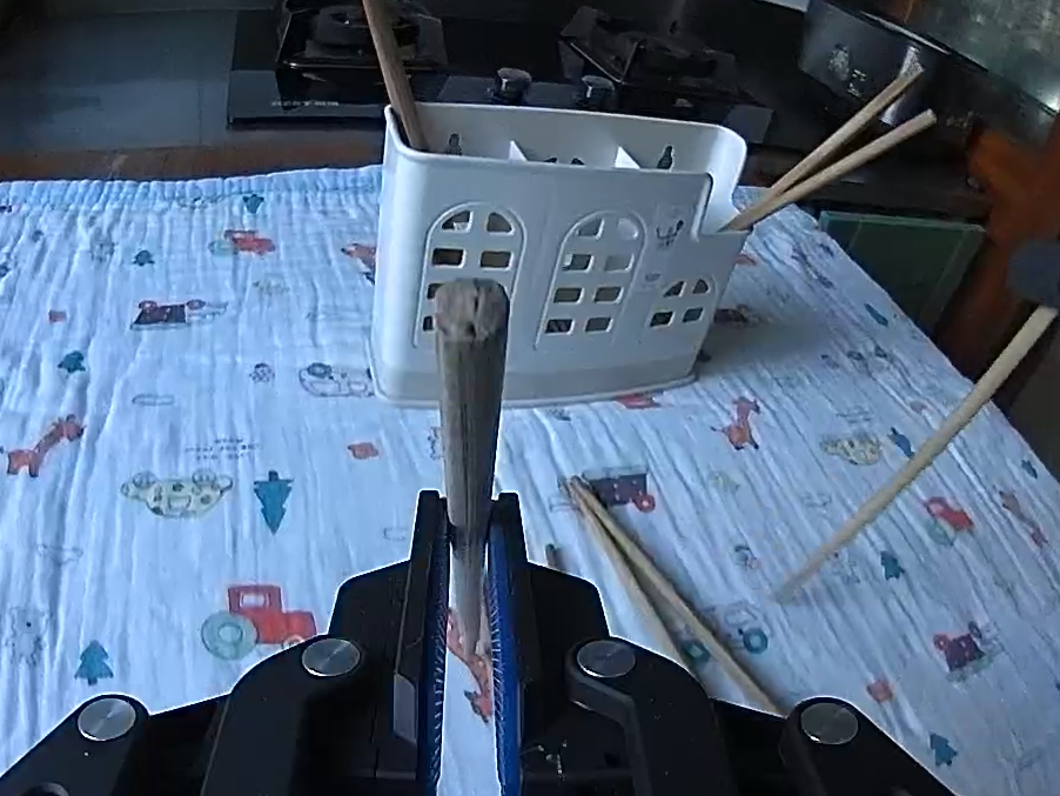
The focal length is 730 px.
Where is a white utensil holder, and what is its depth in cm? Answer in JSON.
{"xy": [596, 216], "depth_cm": 32.6}
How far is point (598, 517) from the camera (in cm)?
33.0
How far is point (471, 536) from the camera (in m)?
0.11
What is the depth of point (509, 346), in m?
0.37
